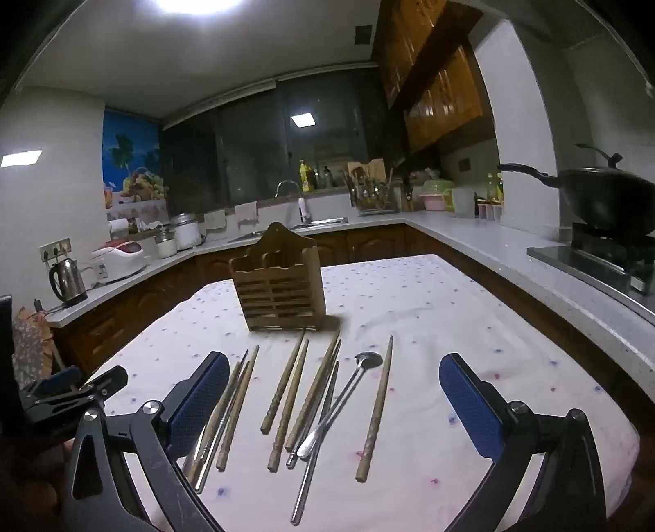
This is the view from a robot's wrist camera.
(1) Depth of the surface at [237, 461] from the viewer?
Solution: 18.1 cm from the camera.
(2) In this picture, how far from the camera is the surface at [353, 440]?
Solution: I'd estimate 20.0 cm.
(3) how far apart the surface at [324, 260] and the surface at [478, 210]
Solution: ~92.2 cm
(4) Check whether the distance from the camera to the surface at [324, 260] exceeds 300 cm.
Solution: no
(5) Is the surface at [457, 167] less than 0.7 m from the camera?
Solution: no
